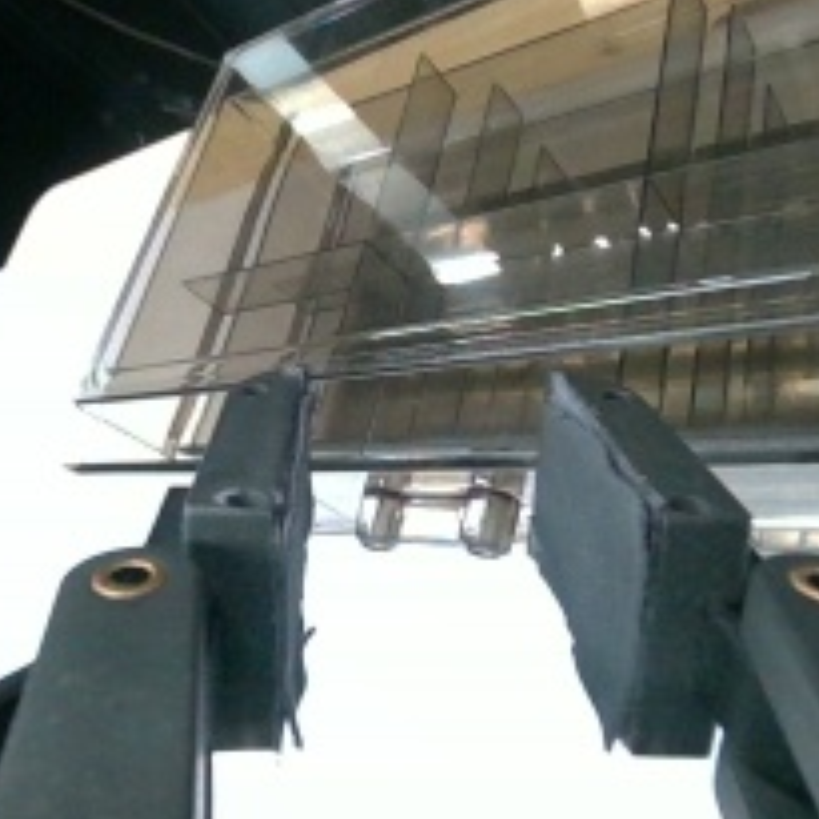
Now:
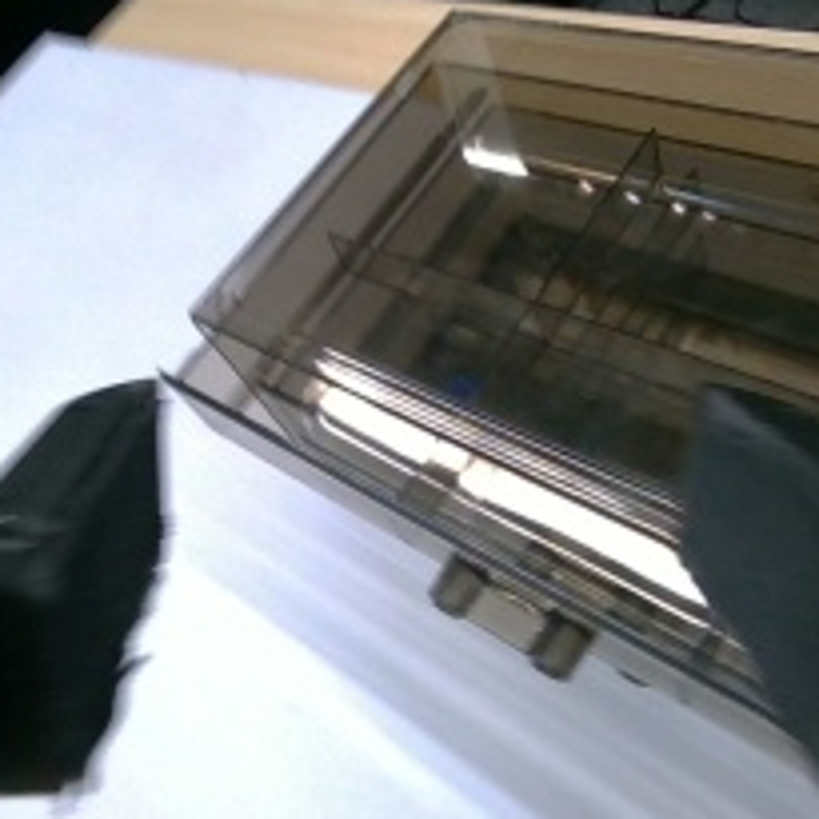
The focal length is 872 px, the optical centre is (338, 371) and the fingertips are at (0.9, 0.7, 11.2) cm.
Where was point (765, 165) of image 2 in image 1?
[549, 43]
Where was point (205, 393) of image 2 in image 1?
[112, 462]
